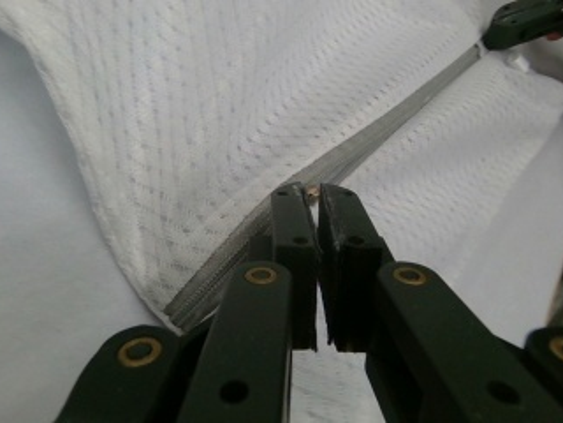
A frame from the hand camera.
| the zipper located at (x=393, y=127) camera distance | 7.2 in. |
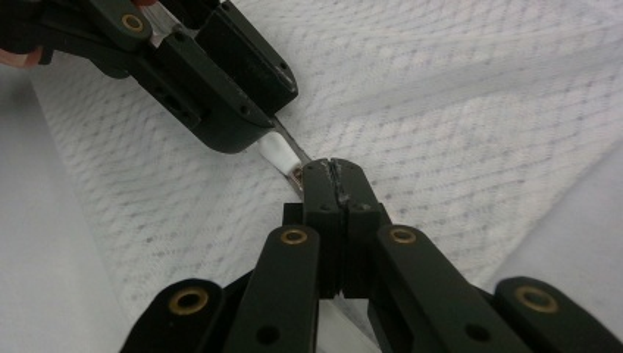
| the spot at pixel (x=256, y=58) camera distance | 4.9 in. |
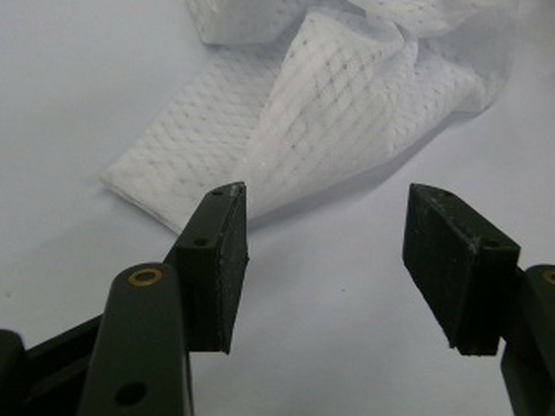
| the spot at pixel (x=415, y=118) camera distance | 6.4 in. |
